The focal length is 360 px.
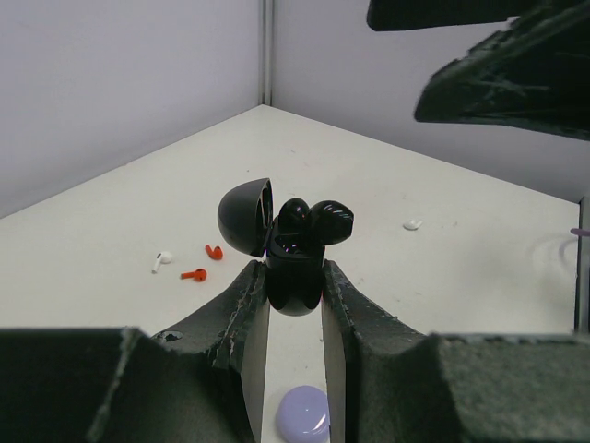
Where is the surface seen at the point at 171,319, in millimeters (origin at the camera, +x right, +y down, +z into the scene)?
(-135, 103, 392)

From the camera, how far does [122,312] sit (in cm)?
39.5

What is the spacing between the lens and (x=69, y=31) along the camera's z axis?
1.663ft

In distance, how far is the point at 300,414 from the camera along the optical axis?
306 millimetres

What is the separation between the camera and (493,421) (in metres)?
0.03

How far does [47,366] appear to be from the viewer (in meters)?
0.03

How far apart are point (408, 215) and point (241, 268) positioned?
282mm

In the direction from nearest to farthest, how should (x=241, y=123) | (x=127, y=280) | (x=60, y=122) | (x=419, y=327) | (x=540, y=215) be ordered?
(x=419, y=327) → (x=127, y=280) → (x=60, y=122) → (x=540, y=215) → (x=241, y=123)

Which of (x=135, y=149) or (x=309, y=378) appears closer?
(x=309, y=378)

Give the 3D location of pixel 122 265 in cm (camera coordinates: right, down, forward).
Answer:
(-21.7, 5.0, 45.1)

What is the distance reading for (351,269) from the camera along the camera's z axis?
0.47 meters

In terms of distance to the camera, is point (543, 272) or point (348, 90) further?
point (348, 90)

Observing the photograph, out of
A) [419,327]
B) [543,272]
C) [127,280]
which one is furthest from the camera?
[543,272]

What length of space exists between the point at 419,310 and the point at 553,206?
383 mm

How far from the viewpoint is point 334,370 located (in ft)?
0.29

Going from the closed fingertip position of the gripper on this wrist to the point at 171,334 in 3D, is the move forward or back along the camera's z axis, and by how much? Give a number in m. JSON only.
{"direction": "back", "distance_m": 0.075}

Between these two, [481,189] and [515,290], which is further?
[481,189]

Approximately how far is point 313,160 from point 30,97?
45.2 cm

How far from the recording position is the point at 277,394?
335mm

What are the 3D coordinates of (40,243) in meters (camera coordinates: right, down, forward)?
(-0.336, 0.024, 0.471)

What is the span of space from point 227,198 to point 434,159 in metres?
0.69

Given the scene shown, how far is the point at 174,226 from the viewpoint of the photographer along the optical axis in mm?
515

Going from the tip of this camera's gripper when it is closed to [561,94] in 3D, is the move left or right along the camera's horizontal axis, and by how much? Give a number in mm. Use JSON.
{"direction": "right", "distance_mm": 75}

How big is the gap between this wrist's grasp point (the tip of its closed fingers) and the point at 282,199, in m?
0.44

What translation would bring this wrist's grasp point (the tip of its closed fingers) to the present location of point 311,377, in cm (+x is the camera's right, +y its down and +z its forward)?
(1.5, 13.0, 20.1)

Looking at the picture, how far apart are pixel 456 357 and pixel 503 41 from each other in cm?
9.1

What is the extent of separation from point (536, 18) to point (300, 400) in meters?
0.31
